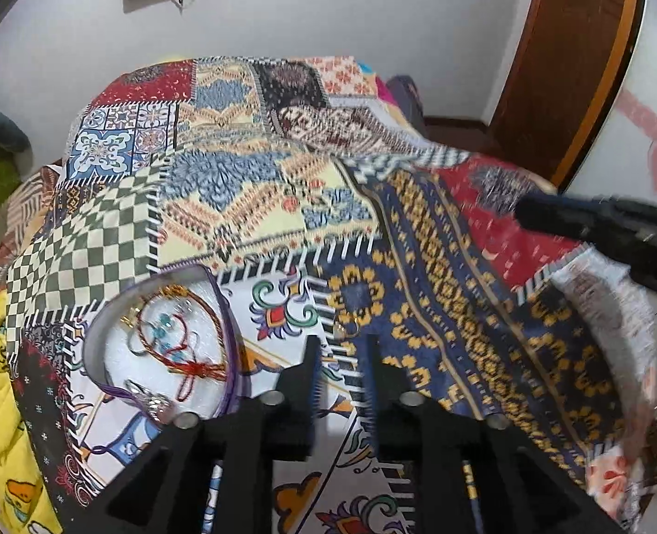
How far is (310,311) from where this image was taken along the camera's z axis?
188 mm

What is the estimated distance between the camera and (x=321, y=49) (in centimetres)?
111.4

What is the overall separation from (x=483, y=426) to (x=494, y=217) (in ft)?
0.791

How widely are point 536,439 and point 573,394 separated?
45 millimetres

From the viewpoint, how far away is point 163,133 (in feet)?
1.366

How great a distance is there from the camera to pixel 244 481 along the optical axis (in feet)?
0.159

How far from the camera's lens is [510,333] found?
0.184m

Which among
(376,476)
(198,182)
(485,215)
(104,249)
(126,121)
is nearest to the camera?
(376,476)

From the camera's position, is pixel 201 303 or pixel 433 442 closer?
pixel 433 442

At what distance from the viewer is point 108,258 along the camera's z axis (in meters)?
0.176

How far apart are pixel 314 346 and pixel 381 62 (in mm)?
1660

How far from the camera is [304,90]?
20.93 inches

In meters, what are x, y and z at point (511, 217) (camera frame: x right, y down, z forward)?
(0.174, -0.049, 0.230)

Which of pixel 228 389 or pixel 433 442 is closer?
pixel 433 442

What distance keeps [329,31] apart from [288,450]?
154.5 centimetres

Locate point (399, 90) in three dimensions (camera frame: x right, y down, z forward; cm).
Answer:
(36.9, -95.2, 127.9)

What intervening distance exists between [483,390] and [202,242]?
22.3 cm

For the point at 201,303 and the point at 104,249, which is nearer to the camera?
the point at 201,303

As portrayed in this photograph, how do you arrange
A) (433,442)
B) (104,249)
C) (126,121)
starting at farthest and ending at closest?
1. (126,121)
2. (104,249)
3. (433,442)

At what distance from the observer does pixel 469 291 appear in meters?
0.214

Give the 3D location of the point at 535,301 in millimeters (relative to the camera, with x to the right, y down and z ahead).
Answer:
(164, 27, 181)

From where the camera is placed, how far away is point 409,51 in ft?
4.020

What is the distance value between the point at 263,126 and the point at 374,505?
1.794 ft
